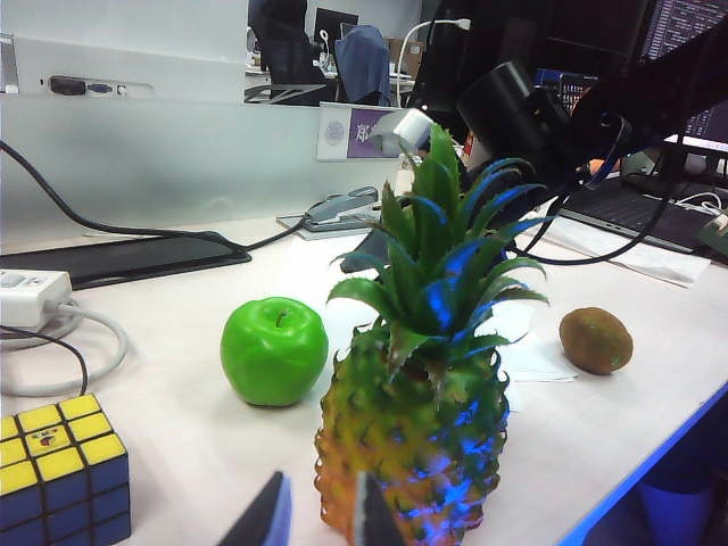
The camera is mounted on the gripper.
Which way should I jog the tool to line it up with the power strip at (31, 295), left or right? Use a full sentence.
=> To grasp the power strip at (31, 295), the jaws have to slide left.
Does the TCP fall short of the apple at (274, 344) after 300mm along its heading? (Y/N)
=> N
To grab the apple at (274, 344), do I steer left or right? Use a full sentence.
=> With respect to the fingers, the apple at (274, 344) is located on the left.
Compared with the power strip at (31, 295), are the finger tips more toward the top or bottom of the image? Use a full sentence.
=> The finger tips are nearer the bottom of the image than the power strip at (31, 295).
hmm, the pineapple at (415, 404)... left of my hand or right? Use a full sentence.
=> Relative to the end effector, the pineapple at (415, 404) falls on the right.
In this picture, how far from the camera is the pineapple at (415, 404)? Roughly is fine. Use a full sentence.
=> From where the picture was taken, the pineapple at (415, 404) is about 238mm away.
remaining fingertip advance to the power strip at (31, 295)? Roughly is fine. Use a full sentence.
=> Looking down the gripper's axis, the fingertips are behind the power strip at (31, 295) by 282mm.
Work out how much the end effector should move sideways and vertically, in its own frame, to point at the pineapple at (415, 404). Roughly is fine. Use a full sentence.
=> Aligning the claw with the pineapple at (415, 404) in the tool frame takes 27mm to the right and 89mm down.
